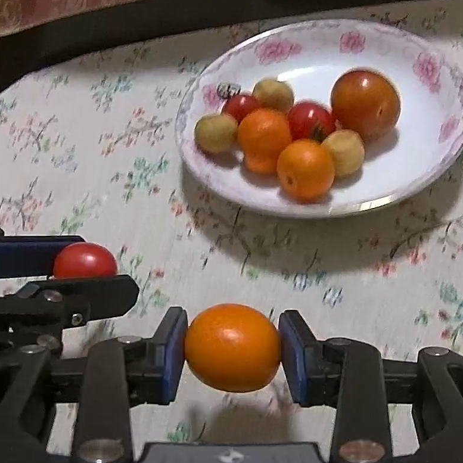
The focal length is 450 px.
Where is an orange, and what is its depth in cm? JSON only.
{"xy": [233, 347], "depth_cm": 12.6}
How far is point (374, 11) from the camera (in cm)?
33.0
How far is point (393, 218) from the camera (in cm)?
23.2
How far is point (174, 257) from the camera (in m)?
0.253
